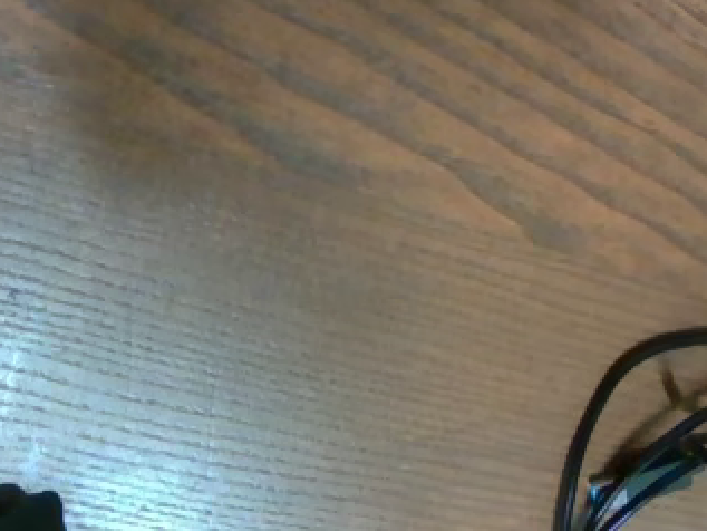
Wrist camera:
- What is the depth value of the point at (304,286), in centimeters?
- about 21.7 centimeters
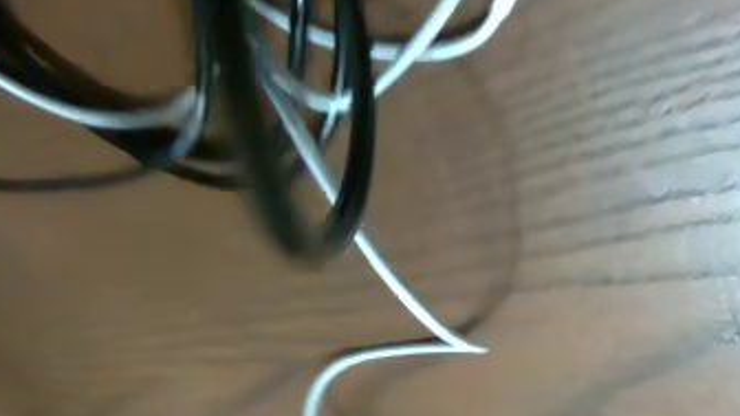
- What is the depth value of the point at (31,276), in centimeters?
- about 33.2 centimeters
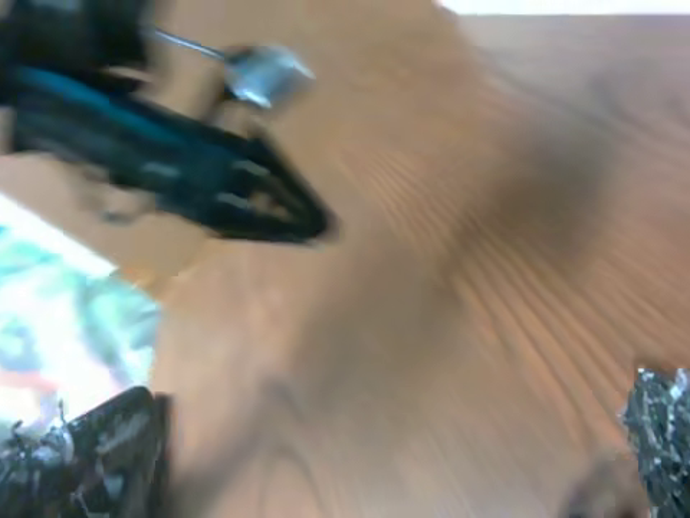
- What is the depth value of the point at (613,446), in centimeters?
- about 24.3 centimeters
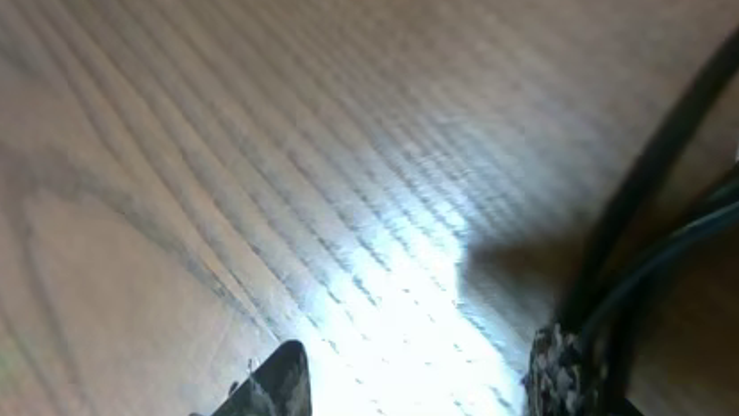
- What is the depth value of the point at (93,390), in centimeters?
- about 18.5 centimeters
